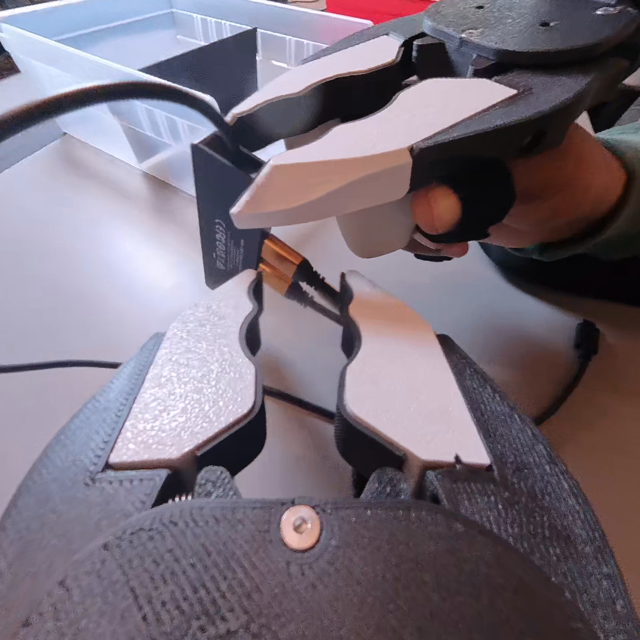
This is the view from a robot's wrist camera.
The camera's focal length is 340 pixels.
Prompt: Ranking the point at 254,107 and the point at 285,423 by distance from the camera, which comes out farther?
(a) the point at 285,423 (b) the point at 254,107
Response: (a)

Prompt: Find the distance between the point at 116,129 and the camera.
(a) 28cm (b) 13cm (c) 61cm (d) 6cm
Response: (a)

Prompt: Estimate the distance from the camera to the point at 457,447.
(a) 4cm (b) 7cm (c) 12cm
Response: (b)

